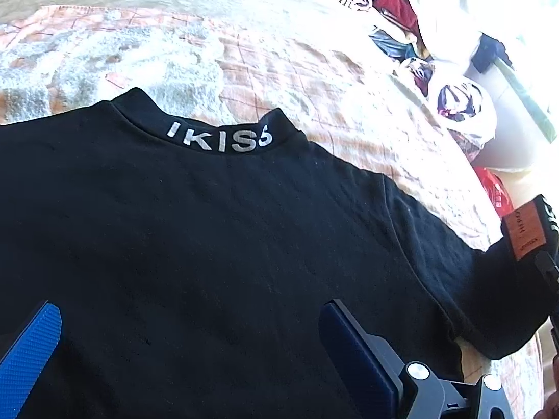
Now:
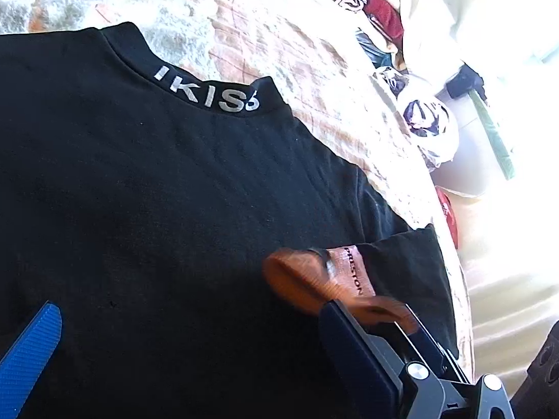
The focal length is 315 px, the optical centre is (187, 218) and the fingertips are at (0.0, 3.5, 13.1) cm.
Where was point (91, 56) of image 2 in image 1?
[106, 127]
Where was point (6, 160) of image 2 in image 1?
[43, 231]
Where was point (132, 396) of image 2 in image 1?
out of view
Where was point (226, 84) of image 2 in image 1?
[236, 127]
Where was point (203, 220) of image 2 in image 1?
[225, 258]
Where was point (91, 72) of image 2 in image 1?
[107, 141]
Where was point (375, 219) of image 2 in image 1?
[409, 225]
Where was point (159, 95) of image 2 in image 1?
[173, 150]
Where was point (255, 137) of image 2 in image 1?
[272, 170]
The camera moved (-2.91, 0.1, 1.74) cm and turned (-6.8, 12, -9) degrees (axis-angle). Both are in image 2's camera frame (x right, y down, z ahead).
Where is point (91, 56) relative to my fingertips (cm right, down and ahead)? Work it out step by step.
Match in image 1: (106, 127)
Lens distortion: too large to triangulate
Depth: about 18.3 cm
Right of the camera: about -6.4 cm
Down from the camera: about -10.7 cm
Offset = (right, down, depth) - fingertips = (-6.4, -10.7, 18.3) - (0.0, 3.5, 13.1) = (-6.4, -14.2, 5.2) cm
Between the fingers? no
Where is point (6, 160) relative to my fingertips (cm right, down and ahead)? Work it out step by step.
Match in image 1: (43, 231)
Lens distortion: too large to triangulate
Depth: about 13.7 cm
Right of the camera: about -9.1 cm
Down from the camera: about -2.9 cm
Offset = (right, down, depth) - fingertips = (-9.1, -2.9, 13.7) - (0.0, 3.5, 13.1) = (-9.1, -6.4, 0.6) cm
Between the fingers? no
